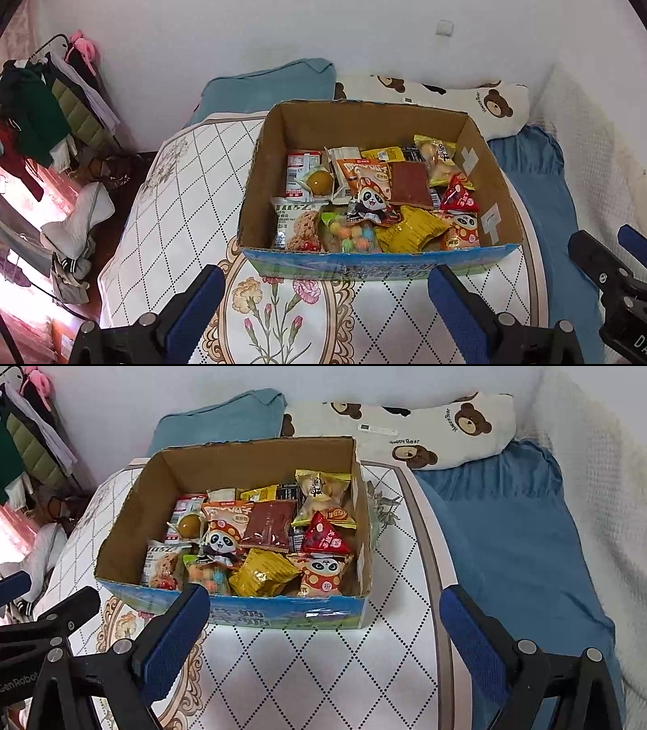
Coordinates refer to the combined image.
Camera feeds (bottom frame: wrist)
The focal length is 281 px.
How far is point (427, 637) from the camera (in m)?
0.280
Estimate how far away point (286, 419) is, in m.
1.066
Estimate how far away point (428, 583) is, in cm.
32.1
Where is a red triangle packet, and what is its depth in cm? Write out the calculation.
Pixel: (323, 538)
Endpoints: (325, 554), (327, 520)
Span in pixels = sqrt((327 - 325)**2 + (554 - 520)**2) = 34 px
Real span ~ 4.0 cm
Depth = focal length * real span / span in pixels = 281 * 4.0 / 34 = 33.1 cm
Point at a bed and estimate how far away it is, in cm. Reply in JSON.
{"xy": [507, 524], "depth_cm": 72.6}
